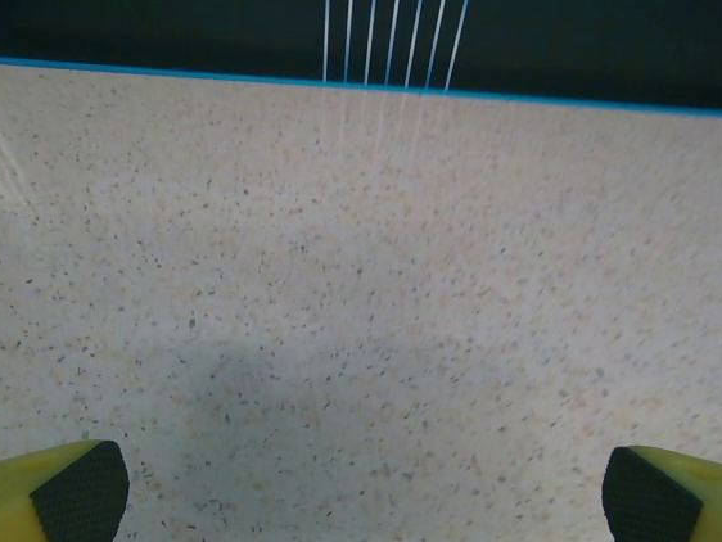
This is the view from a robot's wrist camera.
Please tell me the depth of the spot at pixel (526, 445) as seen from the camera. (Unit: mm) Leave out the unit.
227
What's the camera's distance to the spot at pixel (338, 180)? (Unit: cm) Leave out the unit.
34.3
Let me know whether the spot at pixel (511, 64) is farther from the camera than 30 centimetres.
Yes
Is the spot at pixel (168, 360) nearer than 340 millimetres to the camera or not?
Yes
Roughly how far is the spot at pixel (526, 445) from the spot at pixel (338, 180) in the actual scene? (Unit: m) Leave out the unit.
0.204
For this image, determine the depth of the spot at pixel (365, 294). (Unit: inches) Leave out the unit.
10.9
